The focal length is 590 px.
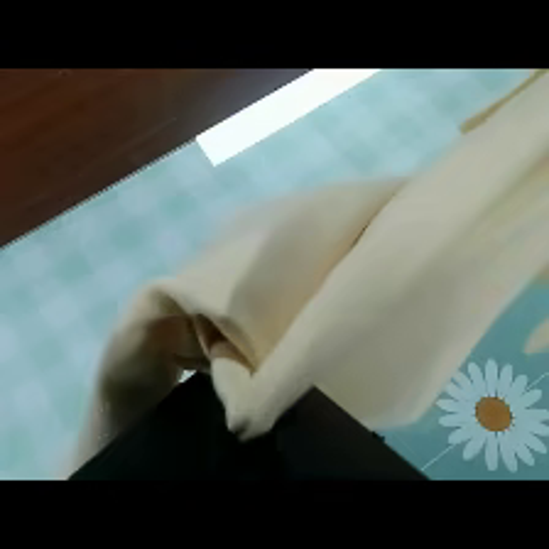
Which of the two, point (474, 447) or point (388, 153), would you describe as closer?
point (474, 447)

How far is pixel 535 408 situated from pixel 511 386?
3.2cm

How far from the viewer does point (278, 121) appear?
794mm

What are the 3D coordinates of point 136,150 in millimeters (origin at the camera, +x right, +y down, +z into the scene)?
(-158, -176, 775)

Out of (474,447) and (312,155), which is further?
(312,155)

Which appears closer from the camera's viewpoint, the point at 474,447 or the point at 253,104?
the point at 474,447

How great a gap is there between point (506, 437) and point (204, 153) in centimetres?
49.7

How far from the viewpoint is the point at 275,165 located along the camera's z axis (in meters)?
0.768

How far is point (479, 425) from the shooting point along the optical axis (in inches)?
24.78

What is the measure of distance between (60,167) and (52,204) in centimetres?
5.4

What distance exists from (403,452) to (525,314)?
0.216m

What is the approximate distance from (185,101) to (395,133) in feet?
0.942

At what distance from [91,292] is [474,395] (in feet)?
1.488

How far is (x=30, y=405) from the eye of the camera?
65.4 cm

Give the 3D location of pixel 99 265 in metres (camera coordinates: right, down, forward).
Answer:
(-0.191, -0.022, 0.720)

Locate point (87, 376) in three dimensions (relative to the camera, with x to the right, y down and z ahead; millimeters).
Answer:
(-190, 104, 663)

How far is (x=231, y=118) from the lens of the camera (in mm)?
799

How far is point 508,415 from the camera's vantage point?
62.6 centimetres

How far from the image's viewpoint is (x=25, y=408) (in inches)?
25.69

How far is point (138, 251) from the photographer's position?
28.60 inches

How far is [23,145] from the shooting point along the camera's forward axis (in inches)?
30.74
